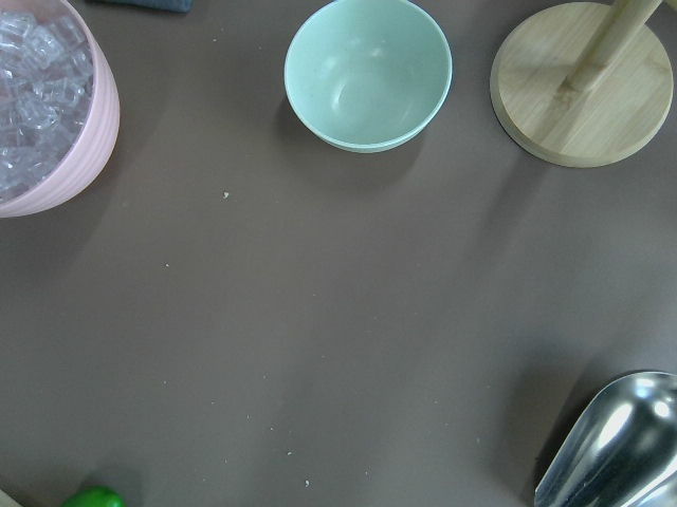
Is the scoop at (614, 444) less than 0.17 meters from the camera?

No

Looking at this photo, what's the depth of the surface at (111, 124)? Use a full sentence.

The camera sees the surface at (111, 124) at a depth of 0.408 meters.

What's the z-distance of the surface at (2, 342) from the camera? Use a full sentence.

In this image, the depth of the surface at (2, 342) is roughly 0.445 meters.

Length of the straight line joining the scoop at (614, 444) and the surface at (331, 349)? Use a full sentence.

Between the scoop at (614, 444) and the surface at (331, 349), the distance is 0.226 meters.

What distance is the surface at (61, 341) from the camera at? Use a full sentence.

Seen from the camera, the surface at (61, 341) lies at a depth of 0.439 meters.

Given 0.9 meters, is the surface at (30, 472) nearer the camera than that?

Yes

